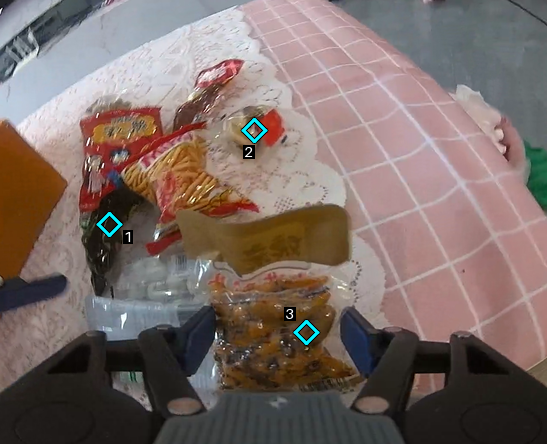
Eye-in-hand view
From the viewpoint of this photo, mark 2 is 0.250 m away.
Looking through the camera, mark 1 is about 0.223 m away.
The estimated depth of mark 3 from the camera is 0.125 m.
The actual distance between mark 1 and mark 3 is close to 0.176 m.
